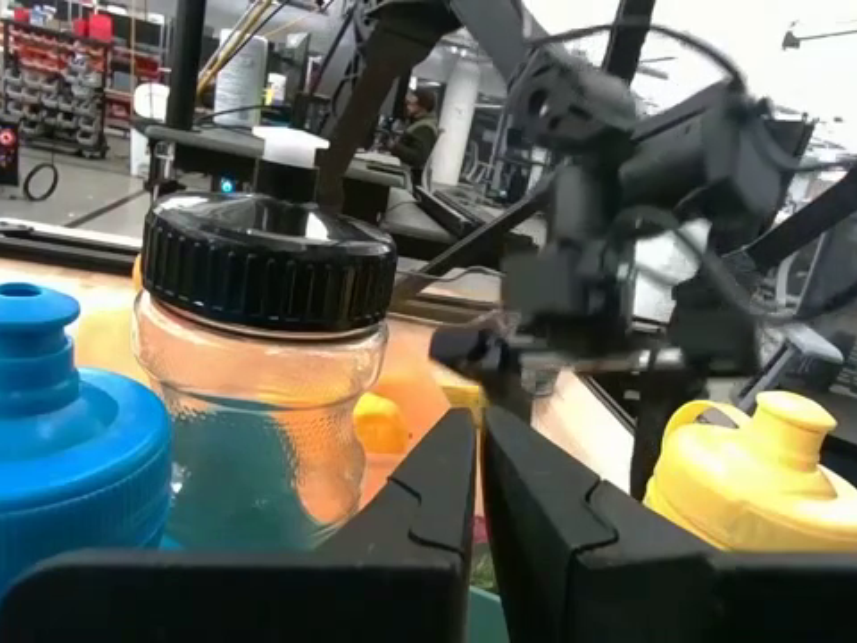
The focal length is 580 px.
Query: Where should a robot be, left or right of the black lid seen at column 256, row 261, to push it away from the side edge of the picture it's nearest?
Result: left
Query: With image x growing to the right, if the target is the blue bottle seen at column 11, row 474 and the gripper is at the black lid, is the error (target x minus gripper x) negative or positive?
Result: negative
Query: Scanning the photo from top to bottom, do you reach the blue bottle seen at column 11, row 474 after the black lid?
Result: yes
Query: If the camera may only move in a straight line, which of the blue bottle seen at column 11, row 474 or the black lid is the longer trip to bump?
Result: the black lid
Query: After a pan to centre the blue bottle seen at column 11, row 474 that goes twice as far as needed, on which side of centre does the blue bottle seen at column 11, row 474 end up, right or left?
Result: right
